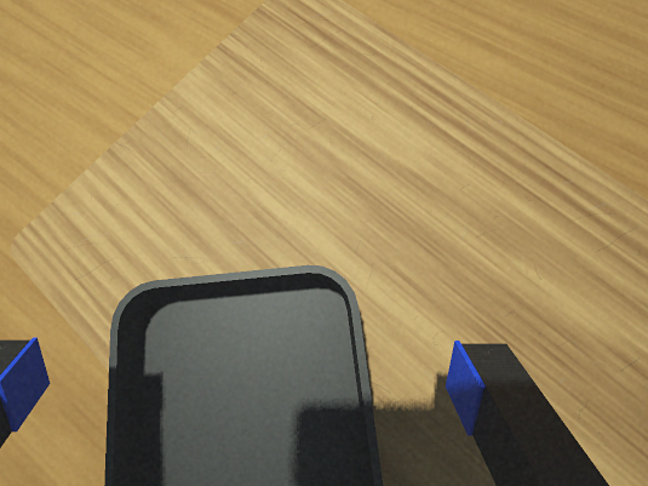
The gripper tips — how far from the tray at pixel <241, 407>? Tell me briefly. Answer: Around 7.1 cm, I'd say.
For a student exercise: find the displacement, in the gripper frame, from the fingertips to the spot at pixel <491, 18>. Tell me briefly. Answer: Should be 11.6 cm right, 8.8 cm up and 14.8 cm forward.
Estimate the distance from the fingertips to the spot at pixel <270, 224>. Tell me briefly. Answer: Roughly 8.8 cm.
